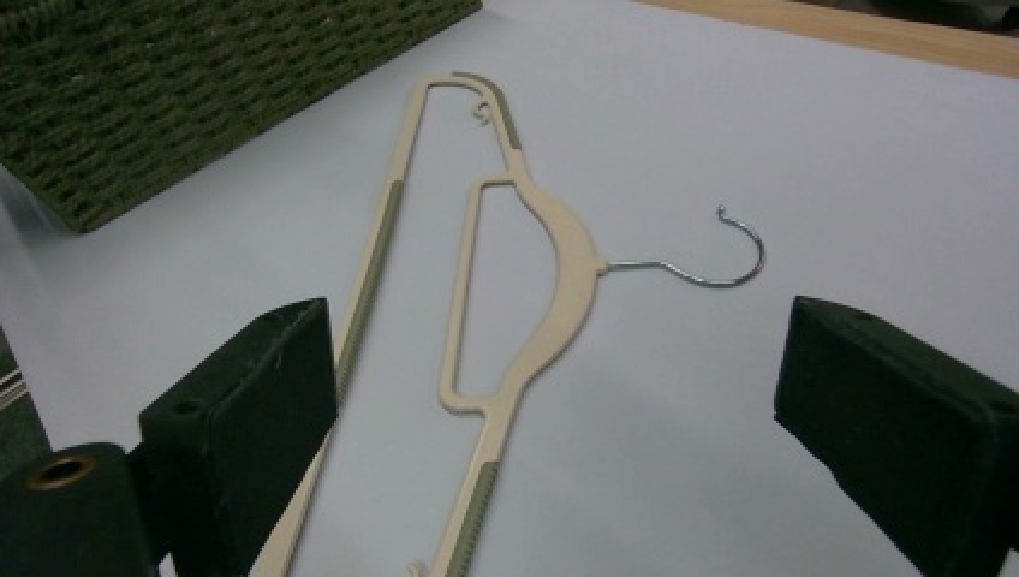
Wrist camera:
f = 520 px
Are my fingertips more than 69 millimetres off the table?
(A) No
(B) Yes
(B)
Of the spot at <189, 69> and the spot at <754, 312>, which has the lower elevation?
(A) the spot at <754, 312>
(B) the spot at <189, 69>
(A)
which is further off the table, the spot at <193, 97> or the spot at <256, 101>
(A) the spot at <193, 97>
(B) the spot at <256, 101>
(A)
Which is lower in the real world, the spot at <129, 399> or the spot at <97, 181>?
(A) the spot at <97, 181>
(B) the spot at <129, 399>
(B)
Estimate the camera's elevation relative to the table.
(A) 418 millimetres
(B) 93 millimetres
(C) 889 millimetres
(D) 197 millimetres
(D)
